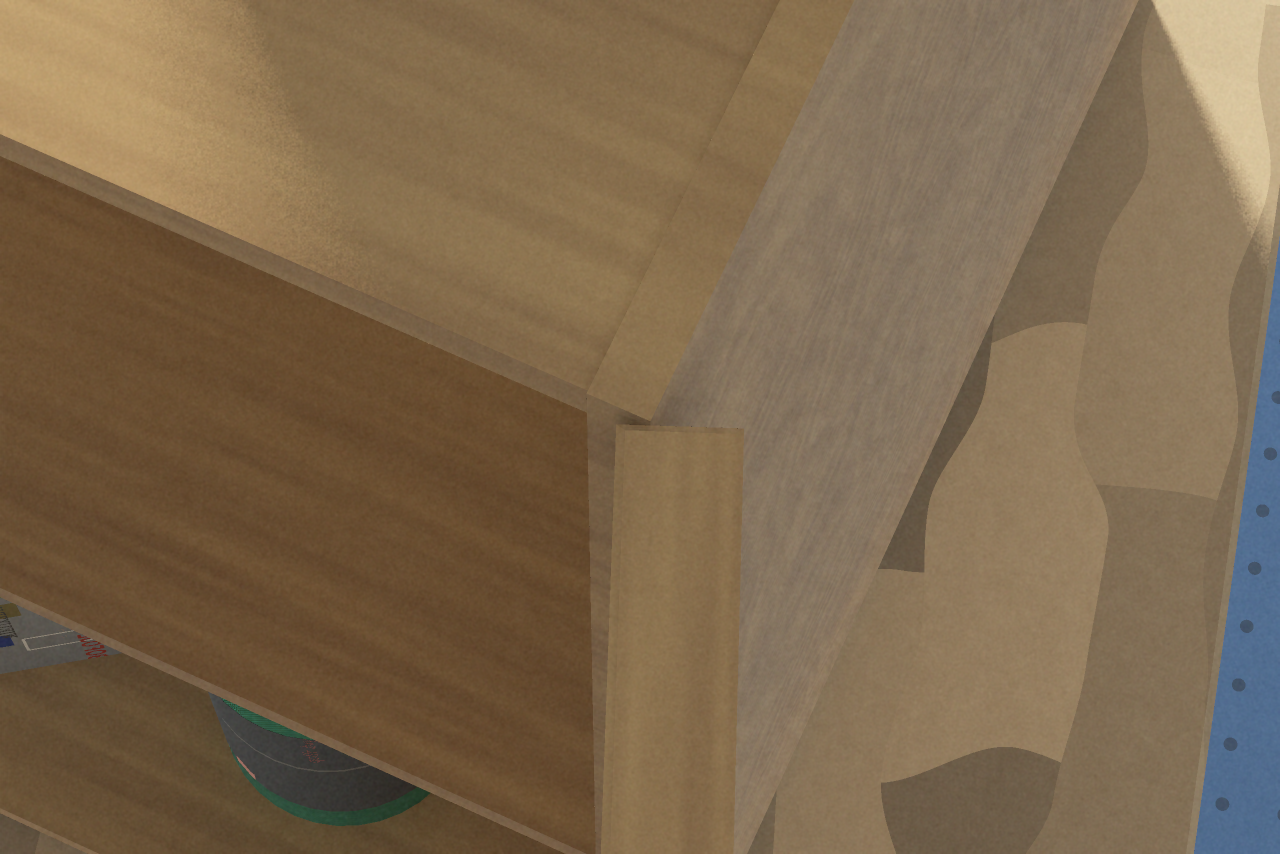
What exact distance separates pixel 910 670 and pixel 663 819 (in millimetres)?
512

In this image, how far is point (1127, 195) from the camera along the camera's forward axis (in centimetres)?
95.8

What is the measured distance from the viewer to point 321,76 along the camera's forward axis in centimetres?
43.8

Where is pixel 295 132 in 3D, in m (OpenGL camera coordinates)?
(-0.039, 0.033, -0.436)

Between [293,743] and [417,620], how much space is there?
16.7cm

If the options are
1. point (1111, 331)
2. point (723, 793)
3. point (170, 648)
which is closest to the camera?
point (723, 793)

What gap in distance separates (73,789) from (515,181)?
0.492 m

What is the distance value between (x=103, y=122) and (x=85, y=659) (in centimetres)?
48.6

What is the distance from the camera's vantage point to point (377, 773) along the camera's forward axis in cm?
85.5

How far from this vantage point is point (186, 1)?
44.1cm

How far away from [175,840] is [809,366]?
14.52 inches

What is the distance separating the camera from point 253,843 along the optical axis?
895 mm

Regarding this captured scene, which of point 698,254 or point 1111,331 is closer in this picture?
point 698,254

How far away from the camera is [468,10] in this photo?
0.441 m

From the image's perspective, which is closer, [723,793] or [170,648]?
[723,793]

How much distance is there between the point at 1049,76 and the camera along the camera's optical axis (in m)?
0.787

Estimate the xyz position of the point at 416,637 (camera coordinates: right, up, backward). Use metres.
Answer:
(-0.038, -0.036, -0.664)

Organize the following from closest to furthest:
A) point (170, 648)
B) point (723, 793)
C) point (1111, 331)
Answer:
1. point (723, 793)
2. point (170, 648)
3. point (1111, 331)

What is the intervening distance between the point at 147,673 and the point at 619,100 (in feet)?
1.617

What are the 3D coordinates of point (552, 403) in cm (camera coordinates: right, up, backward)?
(-1.5, 0.4, -67.8)

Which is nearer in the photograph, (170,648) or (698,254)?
(698,254)

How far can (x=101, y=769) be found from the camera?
900 millimetres

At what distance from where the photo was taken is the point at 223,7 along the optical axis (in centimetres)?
44.1
